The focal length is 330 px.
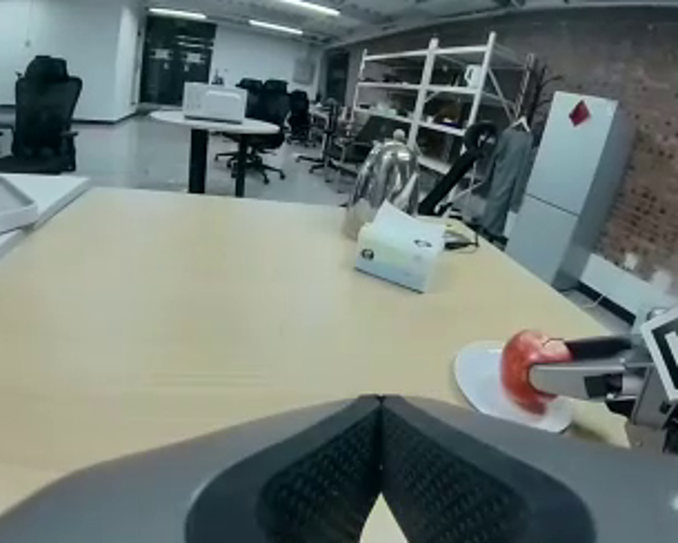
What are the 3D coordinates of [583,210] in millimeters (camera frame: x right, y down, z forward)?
(1696, -404, 1952)

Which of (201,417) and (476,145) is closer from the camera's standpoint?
(201,417)

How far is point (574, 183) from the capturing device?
1955mm

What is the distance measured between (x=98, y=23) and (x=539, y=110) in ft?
22.772

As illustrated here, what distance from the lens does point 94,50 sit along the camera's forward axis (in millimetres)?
4549

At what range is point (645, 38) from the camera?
1.607 meters

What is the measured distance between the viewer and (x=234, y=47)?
5.063 metres

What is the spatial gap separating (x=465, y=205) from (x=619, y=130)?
5.567ft

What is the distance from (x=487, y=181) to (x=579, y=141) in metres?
1.185

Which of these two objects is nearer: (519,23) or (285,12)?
(519,23)

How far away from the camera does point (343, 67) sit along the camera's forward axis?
187.05 inches

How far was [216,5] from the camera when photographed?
15.715 ft

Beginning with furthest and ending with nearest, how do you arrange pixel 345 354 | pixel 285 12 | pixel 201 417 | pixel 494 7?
pixel 285 12, pixel 494 7, pixel 345 354, pixel 201 417

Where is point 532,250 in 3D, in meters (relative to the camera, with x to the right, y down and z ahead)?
(1.486, -0.145, 2.328)

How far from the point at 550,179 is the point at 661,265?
109.5 centimetres

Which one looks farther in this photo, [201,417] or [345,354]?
[345,354]

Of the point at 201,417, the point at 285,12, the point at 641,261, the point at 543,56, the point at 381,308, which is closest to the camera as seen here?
the point at 201,417

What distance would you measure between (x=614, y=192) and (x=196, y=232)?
2.859 metres

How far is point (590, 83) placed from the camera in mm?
2134

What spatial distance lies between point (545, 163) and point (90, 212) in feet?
8.668

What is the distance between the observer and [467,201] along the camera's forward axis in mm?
3265

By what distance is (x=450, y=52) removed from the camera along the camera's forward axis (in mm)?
2889

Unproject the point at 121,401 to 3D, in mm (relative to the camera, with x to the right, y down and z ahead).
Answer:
(-197, 119, 273)
